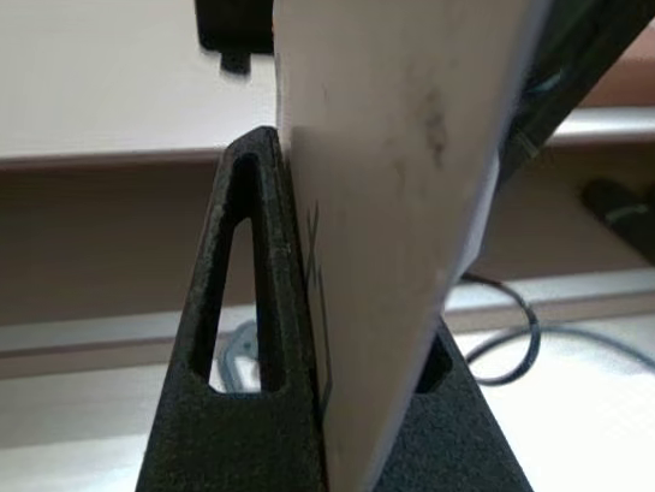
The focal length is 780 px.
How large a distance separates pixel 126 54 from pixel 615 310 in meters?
0.92

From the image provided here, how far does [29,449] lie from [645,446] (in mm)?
896

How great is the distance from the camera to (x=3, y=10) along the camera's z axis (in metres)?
1.19

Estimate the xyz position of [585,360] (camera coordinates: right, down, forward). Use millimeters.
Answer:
(395, 175, 1287)

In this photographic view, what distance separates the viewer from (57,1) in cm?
124.1

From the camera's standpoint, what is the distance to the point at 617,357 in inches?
52.03

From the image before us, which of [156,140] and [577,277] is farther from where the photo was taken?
[577,277]

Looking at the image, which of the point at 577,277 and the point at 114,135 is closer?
the point at 114,135

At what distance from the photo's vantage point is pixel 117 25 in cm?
124.0

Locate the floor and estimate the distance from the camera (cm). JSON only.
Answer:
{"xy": [648, 371], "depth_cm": 131.8}

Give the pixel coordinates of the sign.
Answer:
[418, 46]

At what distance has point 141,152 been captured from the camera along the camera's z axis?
1039 mm

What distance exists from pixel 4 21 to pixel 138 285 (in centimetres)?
50.4

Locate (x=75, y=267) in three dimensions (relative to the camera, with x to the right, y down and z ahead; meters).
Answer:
(-0.448, 0.039, 1.337)

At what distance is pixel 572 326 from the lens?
1315mm

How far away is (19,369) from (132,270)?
10.72 inches

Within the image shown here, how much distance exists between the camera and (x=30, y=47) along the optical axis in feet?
3.75

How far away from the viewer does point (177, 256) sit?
1.41 metres
